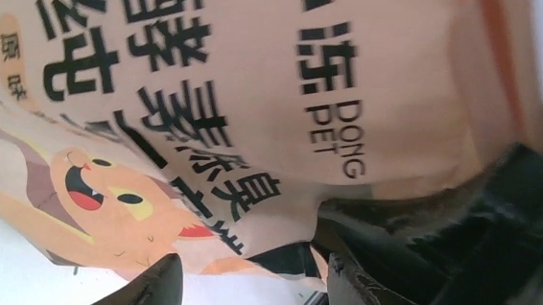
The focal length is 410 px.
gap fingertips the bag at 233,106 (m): 0.06
